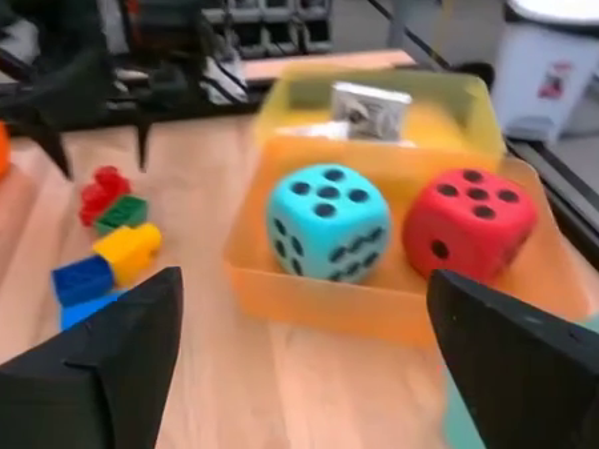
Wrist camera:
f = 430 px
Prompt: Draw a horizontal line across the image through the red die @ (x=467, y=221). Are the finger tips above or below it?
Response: Below

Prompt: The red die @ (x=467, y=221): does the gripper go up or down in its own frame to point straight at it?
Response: Down

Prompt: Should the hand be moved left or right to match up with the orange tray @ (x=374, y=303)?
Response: Right

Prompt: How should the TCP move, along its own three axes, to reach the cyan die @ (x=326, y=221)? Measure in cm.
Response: 3.2 cm to the right, 6.2 cm down, 20.1 cm forward

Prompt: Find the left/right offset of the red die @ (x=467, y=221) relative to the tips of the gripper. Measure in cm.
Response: 13.7 cm to the right

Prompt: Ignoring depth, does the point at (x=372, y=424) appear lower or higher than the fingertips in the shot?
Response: Lower

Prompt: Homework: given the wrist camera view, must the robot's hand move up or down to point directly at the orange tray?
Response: Down

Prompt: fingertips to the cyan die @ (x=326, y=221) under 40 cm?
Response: Yes

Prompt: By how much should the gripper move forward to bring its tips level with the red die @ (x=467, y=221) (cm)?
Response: 20.3 cm

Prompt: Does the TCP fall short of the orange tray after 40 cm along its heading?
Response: No

